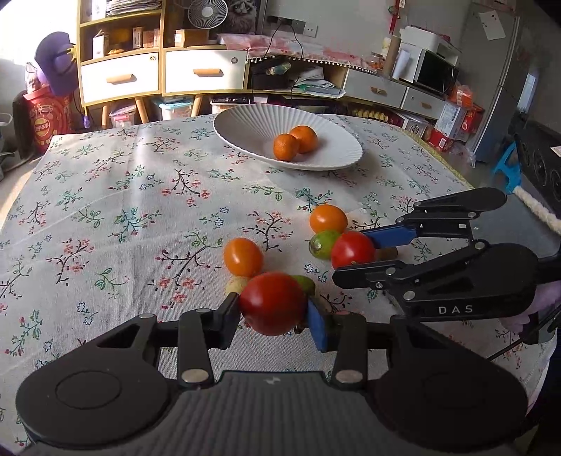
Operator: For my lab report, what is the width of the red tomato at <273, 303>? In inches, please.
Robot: 1.5 inches
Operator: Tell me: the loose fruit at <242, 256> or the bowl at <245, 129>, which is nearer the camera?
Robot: the loose fruit
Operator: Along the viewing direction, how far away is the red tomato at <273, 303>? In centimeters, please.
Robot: 13.8 centimeters
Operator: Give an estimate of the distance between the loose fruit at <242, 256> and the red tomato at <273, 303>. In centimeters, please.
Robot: 6.8 centimeters
